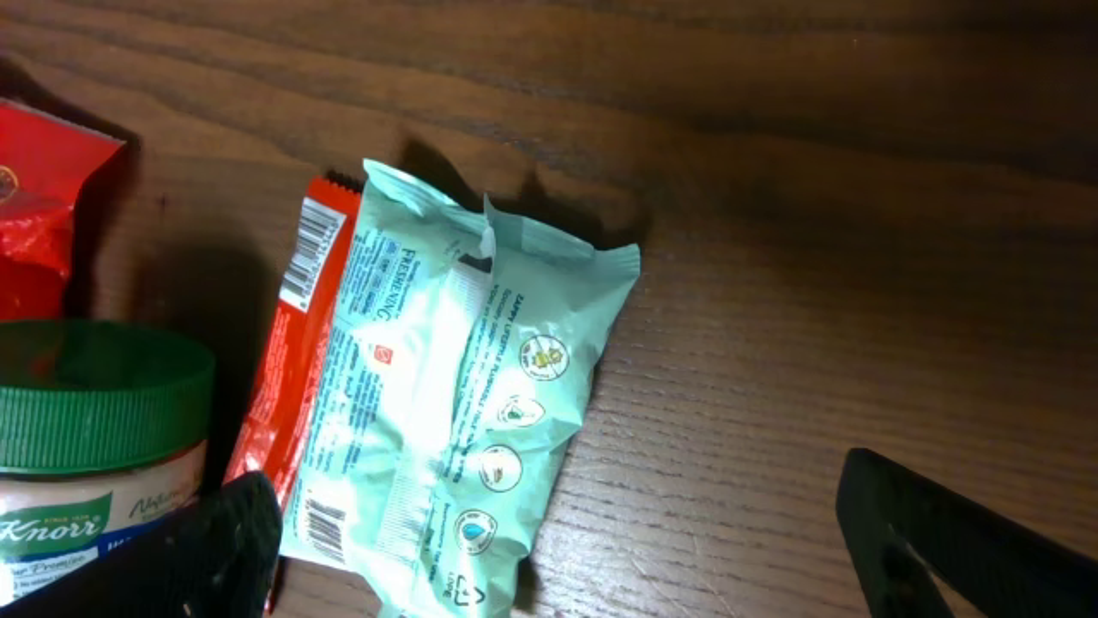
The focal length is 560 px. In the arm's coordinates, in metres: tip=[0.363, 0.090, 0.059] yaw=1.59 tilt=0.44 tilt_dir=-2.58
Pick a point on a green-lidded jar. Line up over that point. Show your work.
Green-lidded jar: at (105, 380)
Going straight down, the gripper lands at: (601, 415)
Error right in the image ≈ -0.133 m
Error up in the image ≈ 0.011 m
Image right, in the arm's axes = (cos(yaw), sin(yaw)) = (cos(1.59), sin(1.59)) = (-0.019, 1.000)
Image up, in the arm's axes = (-sin(yaw), cos(yaw)) = (-1.000, -0.019)
Move = error right · image right + error up · image up = -0.133 · (-0.019, 1.000) + 0.011 · (-1.000, -0.019) = (-0.008, -0.133) m
Target = tip + move = (0.363, 0.090) + (-0.008, -0.133) = (0.355, -0.043) m
Length of the move = √((-0.008)² + (-0.133)²) = 0.133 m
Lined up already (within 0.02 m)? 0.133 ≥ 0.02, so no
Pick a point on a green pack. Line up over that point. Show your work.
Green pack: at (448, 421)
Going straight down, the gripper lands at: (601, 415)
Error right in the image ≈ -0.038 m
Error up in the image ≈ 0.002 m
Image right, in the arm's axes = (cos(yaw), sin(yaw)) = (cos(1.59), sin(1.59)) = (-0.019, 1.000)
Image up, in the arm's axes = (-sin(yaw), cos(yaw)) = (-1.000, -0.019)
Move = error right · image right + error up · image up = -0.038 · (-0.019, 1.000) + 0.002 · (-1.000, -0.019) = (-0.001, -0.038) m
Target = tip + move = (0.363, 0.090) + (-0.001, -0.038) = (0.362, 0.052) m
Length of the move = √((-0.001)² + (-0.038)²) = 0.038 m
Lined up already (within 0.02 m)? 0.038 ≥ 0.02, so no
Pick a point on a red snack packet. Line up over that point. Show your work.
Red snack packet: at (55, 151)
Going straight down, the gripper lands at: (601, 415)
Error right in the image ≈ -0.184 m
Error up in the image ≈ 0.082 m
Image right, in the arm's axes = (cos(yaw), sin(yaw)) = (cos(1.59), sin(1.59)) = (-0.019, 1.000)
Image up, in the arm's axes = (-sin(yaw), cos(yaw)) = (-1.000, -0.019)
Move = error right · image right + error up · image up = -0.184 · (-0.019, 1.000) + 0.082 · (-1.000, -0.019) = (-0.079, -0.186) m
Target = tip + move = (0.363, 0.090) + (-0.079, -0.186) = (0.284, -0.096) m
Length of the move = √((-0.079)² + (-0.186)²) = 0.202 m
Lined up already (within 0.02 m)? 0.202 ≥ 0.02, so no
